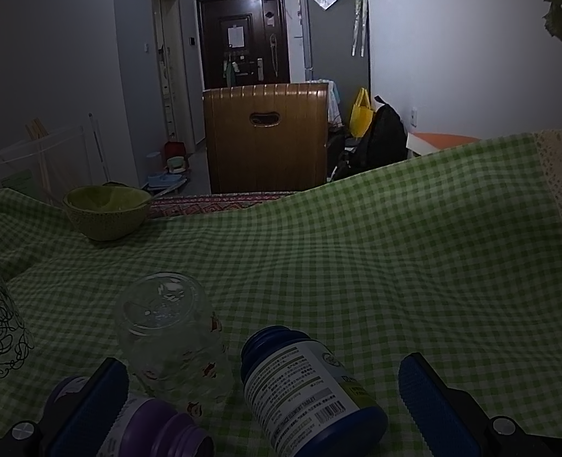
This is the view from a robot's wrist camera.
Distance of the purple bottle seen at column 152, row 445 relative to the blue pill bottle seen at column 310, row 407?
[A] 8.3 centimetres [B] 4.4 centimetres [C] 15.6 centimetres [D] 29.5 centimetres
A
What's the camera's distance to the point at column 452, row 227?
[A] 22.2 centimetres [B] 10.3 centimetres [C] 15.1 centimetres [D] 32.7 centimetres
D
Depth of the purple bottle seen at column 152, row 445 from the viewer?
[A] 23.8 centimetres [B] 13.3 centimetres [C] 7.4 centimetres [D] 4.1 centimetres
B
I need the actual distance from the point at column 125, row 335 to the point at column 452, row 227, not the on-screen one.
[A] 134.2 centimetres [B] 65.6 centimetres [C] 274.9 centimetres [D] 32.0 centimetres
D
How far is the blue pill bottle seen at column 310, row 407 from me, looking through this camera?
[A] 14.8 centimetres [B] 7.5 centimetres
A
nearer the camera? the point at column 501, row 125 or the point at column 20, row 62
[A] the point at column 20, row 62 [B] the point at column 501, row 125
B
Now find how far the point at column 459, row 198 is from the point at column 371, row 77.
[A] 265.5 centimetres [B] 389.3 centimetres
A
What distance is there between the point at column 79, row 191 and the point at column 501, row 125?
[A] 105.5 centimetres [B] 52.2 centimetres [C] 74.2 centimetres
A
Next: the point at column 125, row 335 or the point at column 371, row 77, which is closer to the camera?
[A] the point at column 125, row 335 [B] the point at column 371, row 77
A
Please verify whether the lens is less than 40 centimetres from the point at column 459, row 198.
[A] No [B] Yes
B
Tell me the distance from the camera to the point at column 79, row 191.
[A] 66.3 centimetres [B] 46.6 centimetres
B
